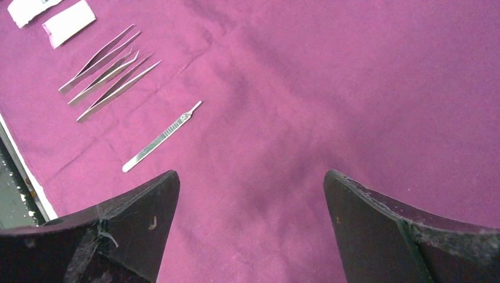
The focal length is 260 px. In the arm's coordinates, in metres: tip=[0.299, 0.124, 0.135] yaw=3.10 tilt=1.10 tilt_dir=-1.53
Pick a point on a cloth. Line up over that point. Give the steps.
Cloth: at (346, 85)
Going straight down, the gripper lands at: (271, 187)
Gap right in the picture: about 0.087 m
Gap up in the picture: about 0.110 m
Picture right, in the arm's axes = (cos(yaw), sin(yaw)) = (cos(3.10), sin(3.10)) = (-0.999, 0.042)
Picture up, in the arm's axes = (-sin(yaw), cos(yaw)) = (-0.042, -0.999)
Move = gap right * picture right + gap up * picture up = 0.087 * (-0.999, 0.042) + 0.110 * (-0.042, -0.999) = (-0.092, -0.106) m
New position = tip + move = (0.299, 0.124) + (-0.092, -0.106) = (0.207, 0.018) m
Distance to move = sqrt((-0.092)^2 + (-0.106)^2) = 0.140 m
Lined up to begin with (within 0.02 m)? 0.140 >= 0.02, so no
